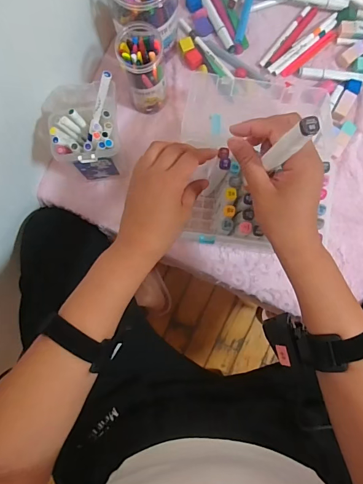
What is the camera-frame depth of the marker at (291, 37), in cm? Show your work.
Opposite edges: (315, 8), (270, 64)
Real size parallel to the image plane ≈ 11.7 cm
Size in pixels = √((315 − 270)² + (64 − 8)²) = 72 px
Focal length ≈ 350 px
Distance = focal length × real size / size in pixels = 350 × 11.7 / 72 = 56.9 cm
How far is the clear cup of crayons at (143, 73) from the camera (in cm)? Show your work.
Opposite edges: (134, 23), (149, 113)
Real size parallel to the image plane ≈ 13.3 cm
Size in pixels = √((149 − 134)² + (113 − 23)²) = 91 px
Distance = focal length × real size / size in pixels = 350 × 13.3 / 91 = 51.2 cm
